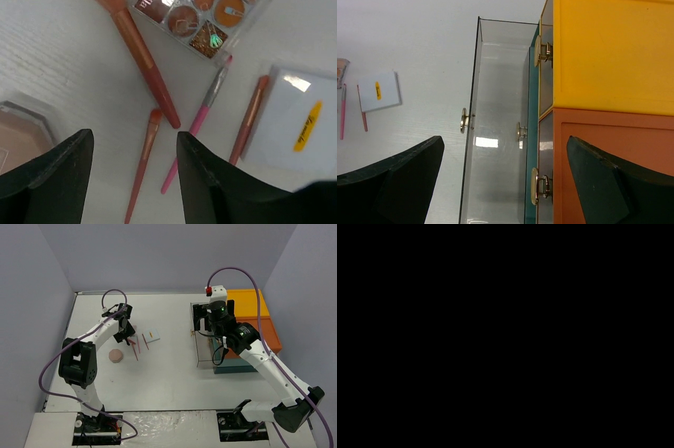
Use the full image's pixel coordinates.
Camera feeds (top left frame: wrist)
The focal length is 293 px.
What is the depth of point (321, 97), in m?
0.200
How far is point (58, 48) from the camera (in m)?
0.181
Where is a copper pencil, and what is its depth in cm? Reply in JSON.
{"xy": [249, 120], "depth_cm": 20.9}
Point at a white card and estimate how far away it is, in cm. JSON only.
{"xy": [316, 117], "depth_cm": 20.6}
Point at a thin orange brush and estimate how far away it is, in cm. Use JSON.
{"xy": [144, 165], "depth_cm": 21.8}
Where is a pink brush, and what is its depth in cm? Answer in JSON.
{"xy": [199, 119], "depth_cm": 20.8}
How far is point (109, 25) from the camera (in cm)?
17.9
